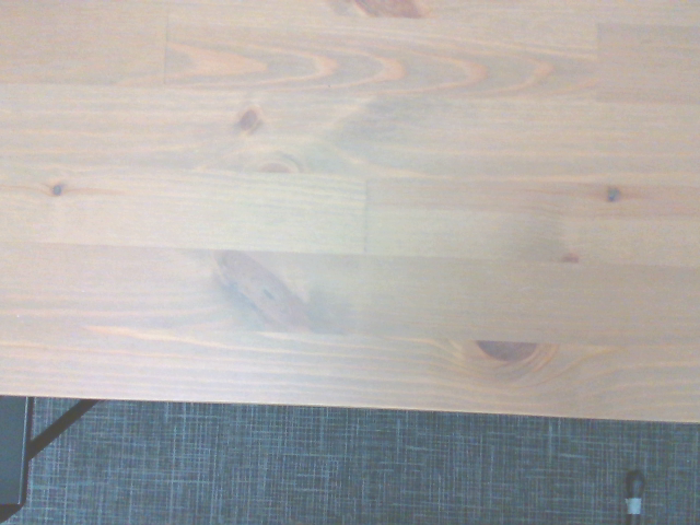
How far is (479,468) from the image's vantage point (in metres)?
1.152

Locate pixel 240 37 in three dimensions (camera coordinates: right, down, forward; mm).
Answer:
(-66, -130, 395)

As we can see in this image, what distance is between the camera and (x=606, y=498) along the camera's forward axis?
3.767 ft

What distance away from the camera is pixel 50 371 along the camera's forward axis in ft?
1.266

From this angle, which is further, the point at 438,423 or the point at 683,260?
the point at 438,423

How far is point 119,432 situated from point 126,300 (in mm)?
866

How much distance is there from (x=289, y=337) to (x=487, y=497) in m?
0.888

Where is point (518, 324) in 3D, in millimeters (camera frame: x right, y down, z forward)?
(97, 39, 385)

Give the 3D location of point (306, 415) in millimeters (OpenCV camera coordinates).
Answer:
(-78, 277, 1158)

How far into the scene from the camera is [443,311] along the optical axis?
386 millimetres

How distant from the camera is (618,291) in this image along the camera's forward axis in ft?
1.266

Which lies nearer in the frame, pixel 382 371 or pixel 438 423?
pixel 382 371

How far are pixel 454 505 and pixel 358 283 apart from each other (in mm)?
883

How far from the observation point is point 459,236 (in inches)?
15.29

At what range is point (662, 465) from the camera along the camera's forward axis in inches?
45.29

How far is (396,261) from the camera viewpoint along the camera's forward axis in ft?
1.274

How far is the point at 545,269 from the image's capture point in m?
0.387

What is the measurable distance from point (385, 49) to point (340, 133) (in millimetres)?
57

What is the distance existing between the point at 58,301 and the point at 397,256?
19.8 centimetres

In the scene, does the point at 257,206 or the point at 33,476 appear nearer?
the point at 257,206

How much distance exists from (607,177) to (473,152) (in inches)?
3.12
